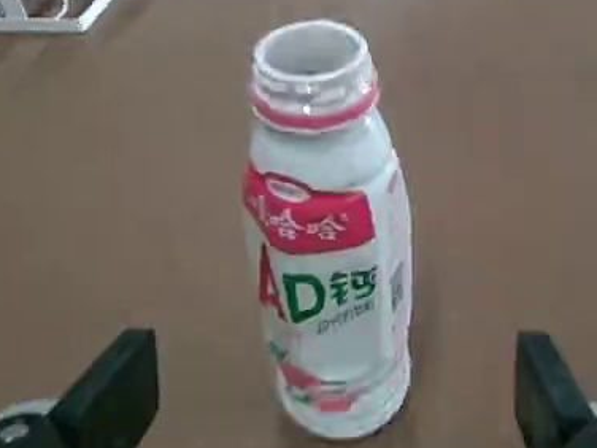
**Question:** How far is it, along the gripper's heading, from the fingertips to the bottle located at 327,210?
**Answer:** 0.046 m.

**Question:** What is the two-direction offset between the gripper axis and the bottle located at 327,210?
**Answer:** Left 0.008 m and up 0.023 m.

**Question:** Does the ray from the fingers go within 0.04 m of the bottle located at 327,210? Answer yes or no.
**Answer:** yes

